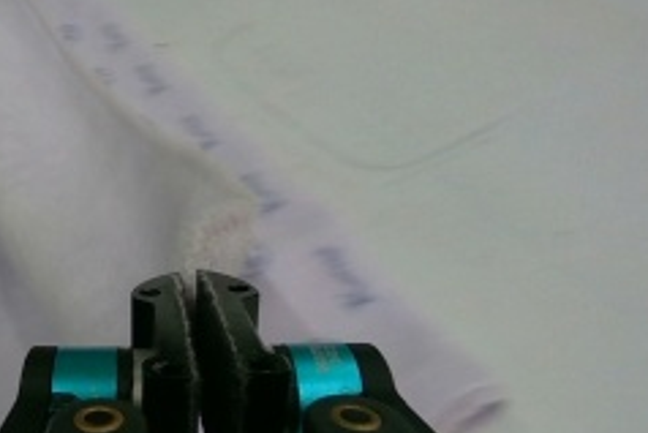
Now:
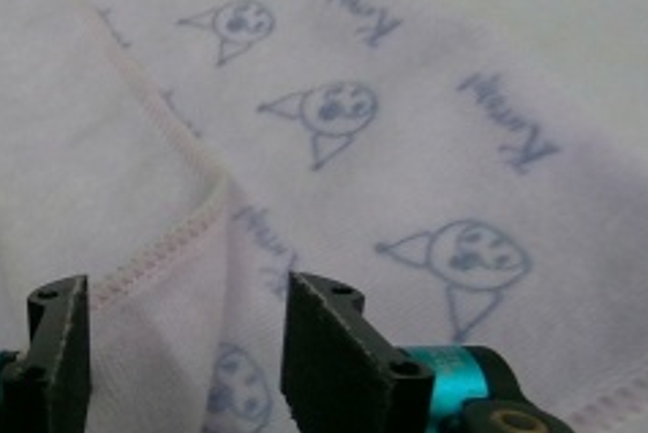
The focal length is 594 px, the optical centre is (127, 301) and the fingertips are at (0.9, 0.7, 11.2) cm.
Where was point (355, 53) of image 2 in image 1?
[256, 219]
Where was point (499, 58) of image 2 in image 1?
[343, 237]
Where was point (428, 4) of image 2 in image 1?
[302, 192]
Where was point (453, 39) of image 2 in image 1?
[316, 218]
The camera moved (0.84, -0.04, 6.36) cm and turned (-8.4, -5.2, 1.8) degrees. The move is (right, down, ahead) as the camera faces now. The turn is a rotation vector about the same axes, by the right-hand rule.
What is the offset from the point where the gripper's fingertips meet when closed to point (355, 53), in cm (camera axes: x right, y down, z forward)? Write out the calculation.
Match in image 1: (256, 219)
Lens distortion: small
Corrected for the turn = (256, 219) rotated by (8.4, 5.2, -1.8) degrees = (315, 119)
Shift in y = 119 − 53 = 66 px
Pixels from centre = 119 − 301 = -182 px
Depth = (focal length × move down − pixels from centre × move ahead) / shift = (594 × (-0.04) − (-182) × 6.36) / 66 = (-23.76 − (-1157.52)) / 66 = 1133.76 / 66 = 17.2 cm
Right of the camera = (x − centre x) × depth / focal length = (355 − 127) × 17.2 / 594 = 6.6 cm
Down from the camera = (y − centre y) × depth / focal length = (53 − 301) × 17.2 / 594 = -7.2 cm
Offset = (right, down, depth) − fingertips = (6.6, -7.2, 17.2) − (0.9, 0.7, 11.2) = (5.7, -7.9, 6.0) cm
Between the fingers? no
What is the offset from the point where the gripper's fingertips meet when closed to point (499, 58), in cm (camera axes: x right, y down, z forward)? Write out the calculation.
Match in image 1: (343, 237)
Lens distortion: small
Corrected for the turn = (343, 237) rotated by (8.4, 5.2, -1.8) degrees = (410, 134)
Shift in x = 410 − 499 = -89 px
Pixels from centre = 410 − 127 = 283 px
Depth = (focal length × move right − pixels from centre × move ahead) / shift = (594 × 0.84 − 283 × 6.36) / (-89) = (498.96 − 1799.88) / (-89) = -1300.92 / (-89) = 14.6 cm
Right of the camera ≈ 9.3 cm
Down from the camera ≈ -6.0 cm
Offset = (right, down, depth) − fingertips = (9.3, -6.0, 14.6) − (0.9, 0.7, 11.2) = (8.4, -6.7, 3.4) cm
Between the fingers? no
